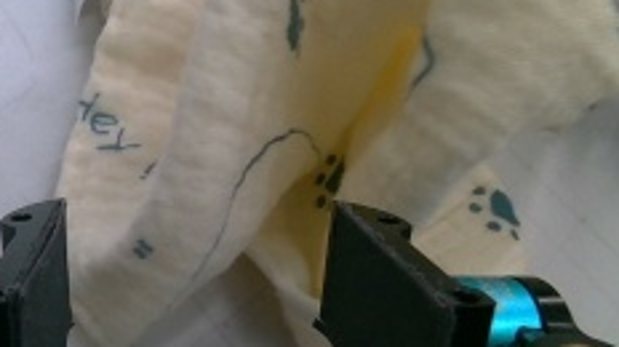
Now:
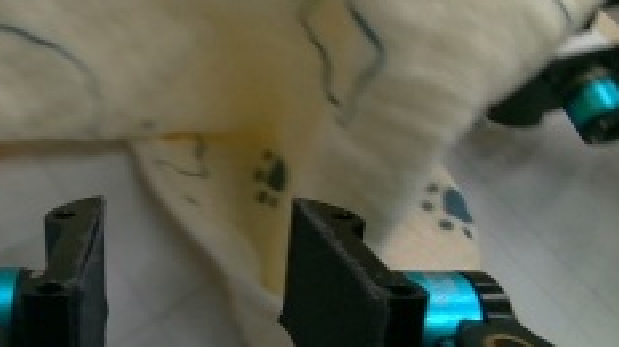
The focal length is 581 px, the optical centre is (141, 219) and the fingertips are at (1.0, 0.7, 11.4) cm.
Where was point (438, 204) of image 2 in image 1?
[486, 206]
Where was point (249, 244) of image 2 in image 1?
[296, 250]
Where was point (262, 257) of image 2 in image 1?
[311, 263]
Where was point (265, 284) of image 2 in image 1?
[311, 290]
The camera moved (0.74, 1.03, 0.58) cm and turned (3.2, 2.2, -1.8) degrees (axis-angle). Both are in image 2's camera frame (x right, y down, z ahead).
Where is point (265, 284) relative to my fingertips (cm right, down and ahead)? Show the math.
In image 1: (311, 290)
Lens distortion: small
With the camera's turn undone = (311, 290) rotated by (-3.2, -2.2, 1.8) degrees = (286, 327)
Disparity in y = 327 - 284 = 43 px
Pixels from centre = 327 - 219 = 108 px
Depth = (focal length * move down - pixels from centre * move ahead) / disparity = (581 * 1.03 - 108 * 0.58) / 43 = (598.43 - 62.64) / 43 = 535.79 / 43 = 12.5 cm
Right of the camera = (x - centre x) * depth / focal length = (265 - 141) * 12.5 / 581 = 2.7 cm
Down from the camera = (y - centre y) * depth / focal length = (284 - 219) * 12.5 / 581 = 1.4 cm
Offset = (right, down, depth) - fingertips = (2.7, 1.4, 12.5) - (1.0, 0.7, 11.4) = (1.7, 0.7, 1.1) cm
Would the fingertips close on that exact spot? maybe
